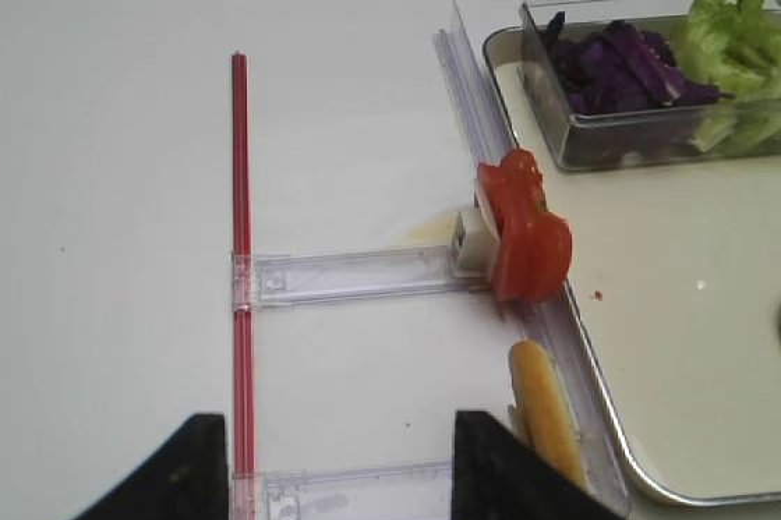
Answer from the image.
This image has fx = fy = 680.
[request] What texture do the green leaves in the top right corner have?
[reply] The green leaves look ruffled and crinkled.
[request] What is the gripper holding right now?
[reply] The gripper doesn't appear to be holding anything.
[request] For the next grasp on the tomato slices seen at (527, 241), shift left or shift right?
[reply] Right.
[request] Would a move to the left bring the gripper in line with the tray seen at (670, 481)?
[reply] Nope.
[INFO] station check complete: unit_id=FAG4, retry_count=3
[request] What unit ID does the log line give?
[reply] The unit ID in the log line is FAG4.
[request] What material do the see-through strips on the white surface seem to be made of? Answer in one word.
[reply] Plastic
